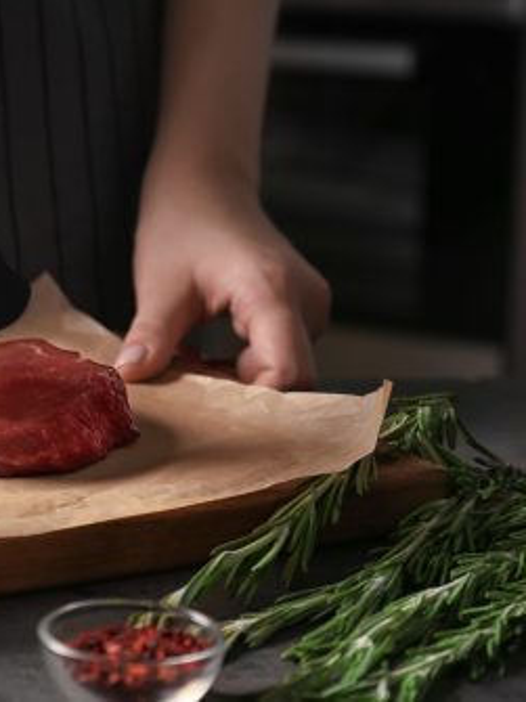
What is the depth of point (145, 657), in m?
0.920
